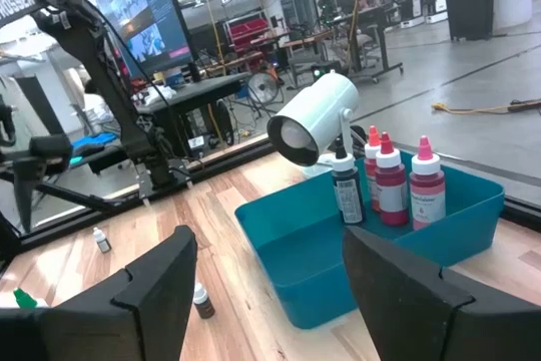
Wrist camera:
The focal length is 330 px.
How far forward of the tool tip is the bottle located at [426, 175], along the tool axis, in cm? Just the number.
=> 23.4
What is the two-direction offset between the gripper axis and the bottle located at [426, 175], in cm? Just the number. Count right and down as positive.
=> (19.2, 6.1)
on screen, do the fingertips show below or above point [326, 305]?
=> above
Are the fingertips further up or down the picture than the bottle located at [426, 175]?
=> down
